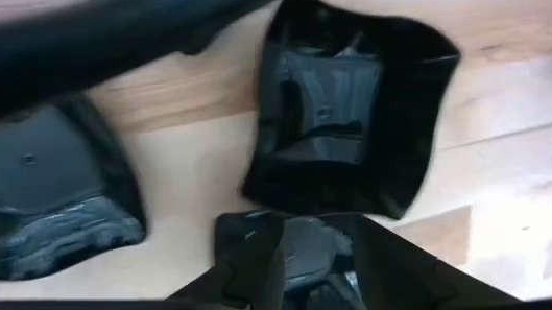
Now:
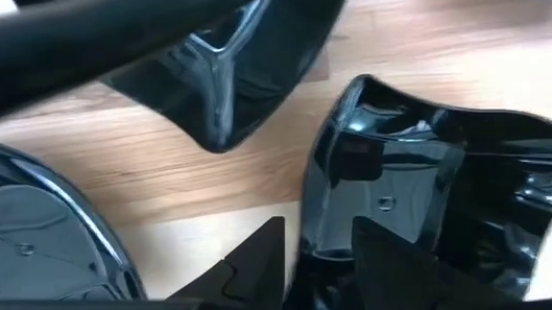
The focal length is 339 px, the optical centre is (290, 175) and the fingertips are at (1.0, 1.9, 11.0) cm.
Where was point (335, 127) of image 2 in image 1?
[278, 46]
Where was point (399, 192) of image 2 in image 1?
[333, 101]
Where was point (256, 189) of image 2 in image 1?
[219, 101]
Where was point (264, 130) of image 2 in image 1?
[222, 52]
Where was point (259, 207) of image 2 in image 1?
[224, 116]
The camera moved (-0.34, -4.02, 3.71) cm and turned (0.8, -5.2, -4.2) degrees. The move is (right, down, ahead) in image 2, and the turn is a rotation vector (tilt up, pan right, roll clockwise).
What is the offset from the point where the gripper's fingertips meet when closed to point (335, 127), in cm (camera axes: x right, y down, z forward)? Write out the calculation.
Match in image 1: (278, 46)
Lens distortion: small
With the camera's turn undone = (278, 46) rotated by (-0.8, 5.2, 4.2) degrees = (318, 52)
Shift in y = 52 − 127 = -75 px
Pixels from centre = 52 − 175 = -123 px
Depth = (focal length × move down − pixels from centre × move ahead) / shift = (339 × (-4.02) − (-123) × 3.71) / (-75) = (-1362.78 − (-456.33)) / (-75) = -906.45 / (-75) = 12.1 cm
Right of the camera = (x − centre x) × depth / focal length = (335 − 290) × 12.1 / 339 = 1.6 cm
Down from the camera = (y − centre y) × depth / focal length = (127 − 175) × 12.1 / 339 = -1.7 cm
Offset = (right, down, depth) − fingertips = (1.6, -1.7, 12.1) − (1.0, 1.9, 11.0) = (0.6, -3.6, 1.1) cm
Is that point where the fingertips would close? no
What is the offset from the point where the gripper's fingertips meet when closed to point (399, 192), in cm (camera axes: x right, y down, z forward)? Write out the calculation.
Match in image 1: (333, 101)
Lens distortion: small
With the camera's turn undone = (333, 101) rotated by (-0.8, 5.2, 4.2) degrees = (370, 109)
Shift in y = 109 − 192 = -83 px
Pixels from centre = 109 − 175 = -66 px
Depth = (focal length × move down − pixels from centre × move ahead) / shift = (339 × (-4.02) − (-66) × 3.71) / (-83) = (-1362.78 − (-244.86)) / (-83) = -1117.92 / (-83) = 13.5 cm
Right of the camera = (x − centre x) × depth / focal length = (399 − 290) × 13.5 / 339 = 4.3 cm
Down from the camera = (y − centre y) × depth / focal length = (192 − 175) × 13.5 / 339 = 0.7 cm
Offset = (right, down, depth) − fingertips = (4.3, 0.7, 13.5) − (1.0, 1.9, 11.0) = (3.3, -1.2, 2.5) cm
Is that point where the fingertips would close? no
